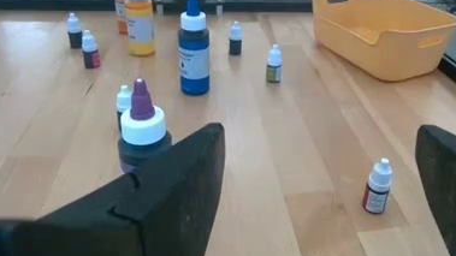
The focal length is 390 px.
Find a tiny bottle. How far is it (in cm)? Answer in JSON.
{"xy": [380, 178], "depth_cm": 30.0}
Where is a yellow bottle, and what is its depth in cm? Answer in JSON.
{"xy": [140, 12], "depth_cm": 50.4}
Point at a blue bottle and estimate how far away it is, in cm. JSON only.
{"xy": [193, 34], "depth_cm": 42.0}
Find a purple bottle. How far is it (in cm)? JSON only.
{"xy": [144, 141], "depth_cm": 24.2}
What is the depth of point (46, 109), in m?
0.403
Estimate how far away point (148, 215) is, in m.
0.061
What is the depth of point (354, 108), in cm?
45.0
